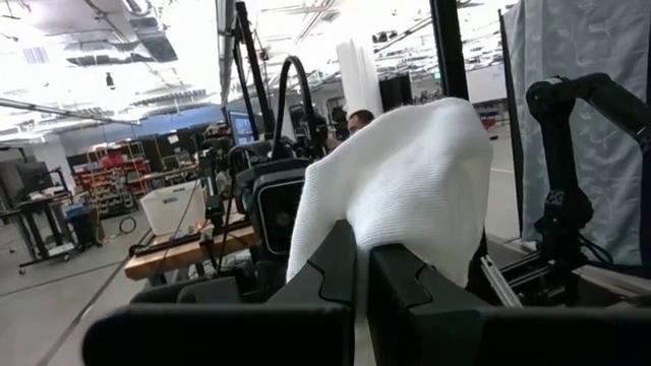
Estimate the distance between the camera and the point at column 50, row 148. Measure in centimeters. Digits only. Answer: 487
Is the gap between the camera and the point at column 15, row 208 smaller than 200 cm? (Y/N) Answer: N.
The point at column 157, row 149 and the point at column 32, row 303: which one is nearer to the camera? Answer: point at column 32, row 303
